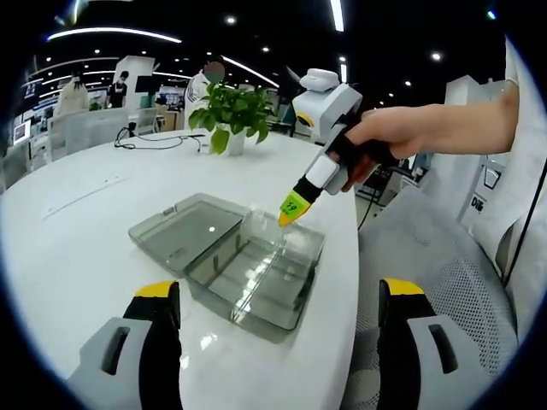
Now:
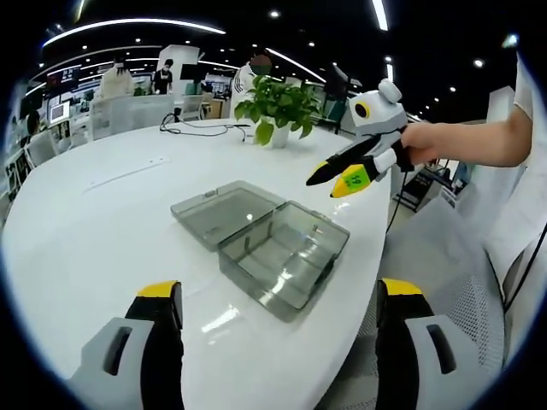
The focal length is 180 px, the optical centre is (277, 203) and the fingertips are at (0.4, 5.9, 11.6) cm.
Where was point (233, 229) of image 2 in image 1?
[200, 248]
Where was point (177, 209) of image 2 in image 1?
[135, 233]
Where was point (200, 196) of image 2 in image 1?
[158, 214]
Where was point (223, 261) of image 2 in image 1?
[193, 287]
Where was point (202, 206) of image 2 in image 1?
[162, 226]
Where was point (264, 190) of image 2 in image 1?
[225, 201]
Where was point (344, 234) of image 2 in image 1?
[319, 238]
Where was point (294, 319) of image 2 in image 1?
[285, 339]
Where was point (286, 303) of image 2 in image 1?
[272, 324]
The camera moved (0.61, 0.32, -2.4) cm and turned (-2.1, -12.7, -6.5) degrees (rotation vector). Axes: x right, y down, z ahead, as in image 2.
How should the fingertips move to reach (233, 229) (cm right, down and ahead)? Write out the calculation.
In image 1: (200, 248)
Lens distortion: small
Corrected for the turn = (200, 248) rotated by (2.1, 12.7, 6.5) degrees = (240, 232)
Disparity in x = 240 − 233 = 7 px, too small to triangulate
Depth by eye ≈ 24.3 cm
Right of the camera ≈ -6.1 cm
Down from the camera ≈ 3.5 cm
Offset = (right, down, depth) − fingertips = (-6.1, 3.5, 24.3) − (0.4, 5.9, 11.6) = (-6.5, -2.4, 12.7) cm
Between the fingers? no
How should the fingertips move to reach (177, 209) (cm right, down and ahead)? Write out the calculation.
In image 1: (135, 233)
Lens distortion: too large to triangulate
Depth by eye ≈ 24.4 cm
Right of the camera ≈ -15.3 cm
Down from the camera ≈ 0.9 cm
Offset = (right, down, depth) − fingertips = (-15.3, 0.9, 24.4) − (0.4, 5.9, 11.6) = (-15.7, -5.0, 12.8) cm
Between the fingers? no
